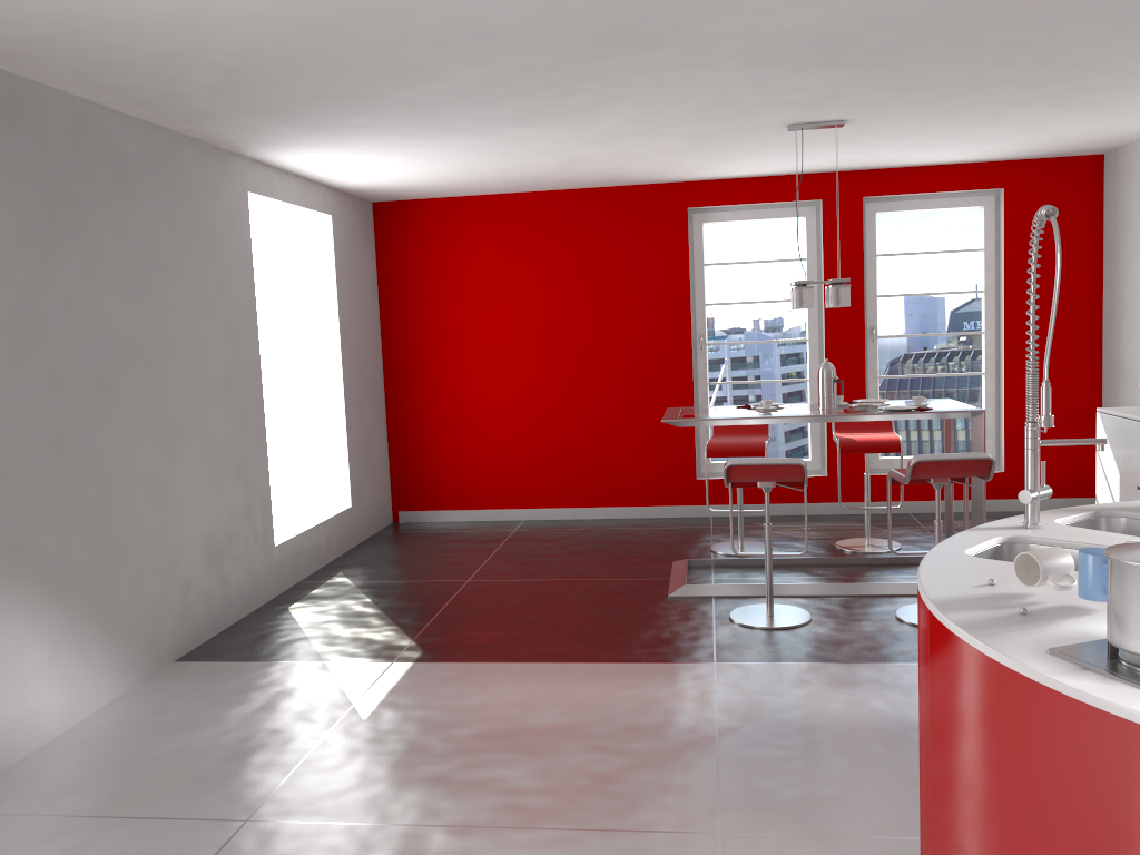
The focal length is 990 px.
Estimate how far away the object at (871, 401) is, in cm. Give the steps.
Edges: (849, 402), (888, 402)
True size ≈ 23.5 cm
Size in pixels = 888 - 849 = 39 px
Distance = focal length × true size / size in pixels = 990 × 23.5 / 39 = 596.5 cm
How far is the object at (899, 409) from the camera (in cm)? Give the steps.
Edges: (881, 409), (917, 408)
True size ≈ 19.6 cm
Size in pixels = √((917 - 881)² + (409 - 408)²) = 36 px
Distance = focal length × true size / size in pixels = 990 × 19.6 / 36 = 539.0 cm
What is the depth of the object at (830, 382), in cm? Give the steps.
Edges: (826, 358), (828, 411)
True size ≈ 30.7 cm
Size in pixels = √((828 - 826)² + (411 - 358)²) = 53 px
Distance = focal length × true size / size in pixels = 990 × 30.7 / 53 = 573.5 cm
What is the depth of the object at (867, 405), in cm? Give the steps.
Edges: (849, 404), (884, 404)
True size ≈ 20.2 cm
Size in pixels = 884 - 849 = 35 px
Distance = focal length × true size / size in pixels = 990 × 20.2 / 35 = 571.4 cm
